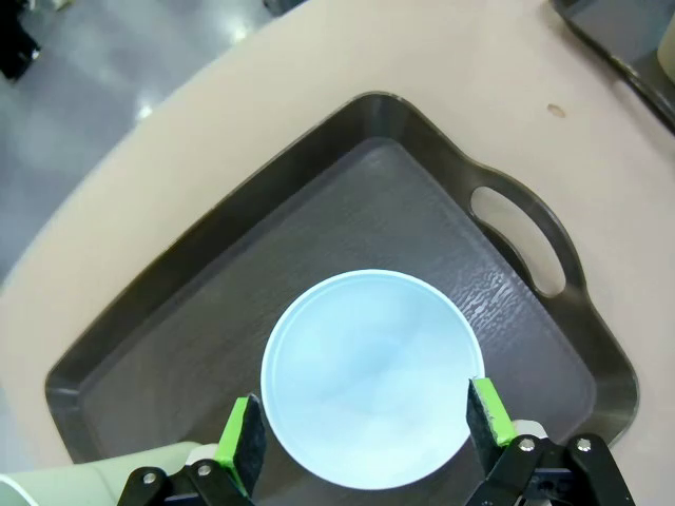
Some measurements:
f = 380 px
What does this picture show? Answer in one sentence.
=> A robot gripper is positioned around a light blue bowl on a dark tray on a light-coloured table.
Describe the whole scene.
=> A light blue round bowl sits on a dark tray with a cutout handle, on a pale beige table with a curved edge. Two black gripper fingers with bright green parts reach in from the bottom, near a pale green object at the lower left. Part of another dark tray shows at the upper right, and a shiny grey floor is visible at the upper left.
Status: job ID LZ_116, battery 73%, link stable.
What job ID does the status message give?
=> LZ_116
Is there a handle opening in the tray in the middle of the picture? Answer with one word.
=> Yes
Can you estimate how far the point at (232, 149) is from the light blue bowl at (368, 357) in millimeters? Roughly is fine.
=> 204 millimetres
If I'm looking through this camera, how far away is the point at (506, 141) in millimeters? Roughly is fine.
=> 254 millimetres
